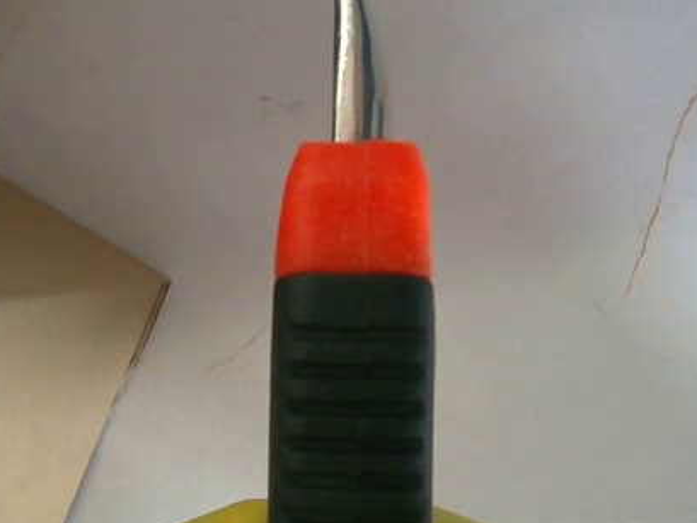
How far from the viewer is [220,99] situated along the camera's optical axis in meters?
0.257

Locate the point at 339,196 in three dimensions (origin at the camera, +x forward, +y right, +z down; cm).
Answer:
(6.3, -0.1, -0.6)

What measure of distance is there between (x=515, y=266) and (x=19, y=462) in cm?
18.4

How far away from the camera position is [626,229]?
21.7 centimetres

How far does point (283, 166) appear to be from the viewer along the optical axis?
0.251 meters

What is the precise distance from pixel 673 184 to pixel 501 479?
11.3 cm

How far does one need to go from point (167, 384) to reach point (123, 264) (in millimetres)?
52

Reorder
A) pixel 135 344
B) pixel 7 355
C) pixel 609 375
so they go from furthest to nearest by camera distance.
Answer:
pixel 135 344, pixel 609 375, pixel 7 355

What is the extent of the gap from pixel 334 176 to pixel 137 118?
22.6 centimetres

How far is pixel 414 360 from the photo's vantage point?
0.059 m

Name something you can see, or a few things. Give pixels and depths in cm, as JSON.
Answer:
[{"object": "cutter", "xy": [351, 450], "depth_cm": 5.7}]

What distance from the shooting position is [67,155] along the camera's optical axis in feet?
0.916

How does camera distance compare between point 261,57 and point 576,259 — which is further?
point 261,57

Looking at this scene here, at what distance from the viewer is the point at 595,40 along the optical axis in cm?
21.8

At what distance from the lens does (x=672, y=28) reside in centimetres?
21.1

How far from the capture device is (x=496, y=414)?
232mm

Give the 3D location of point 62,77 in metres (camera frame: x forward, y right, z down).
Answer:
(0.278, -0.119, -0.076)
